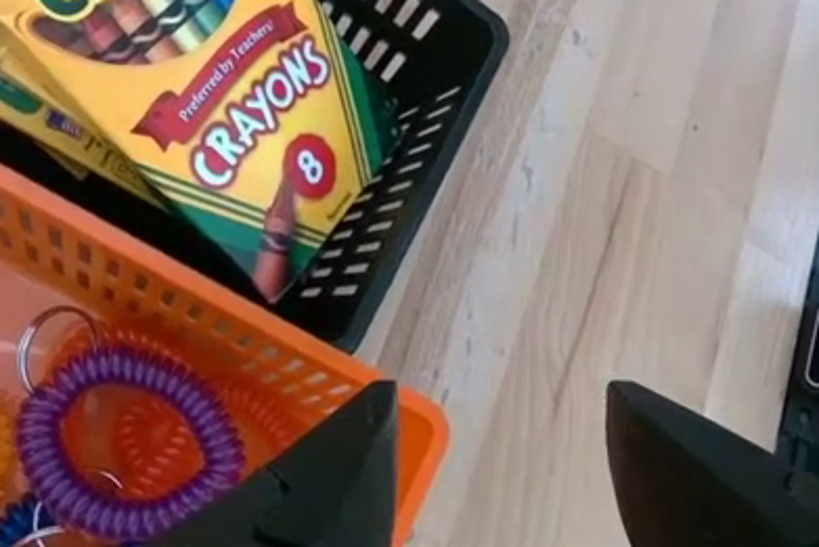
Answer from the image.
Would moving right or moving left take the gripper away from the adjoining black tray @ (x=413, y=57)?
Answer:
Right
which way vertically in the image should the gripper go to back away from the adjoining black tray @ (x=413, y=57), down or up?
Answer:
Down
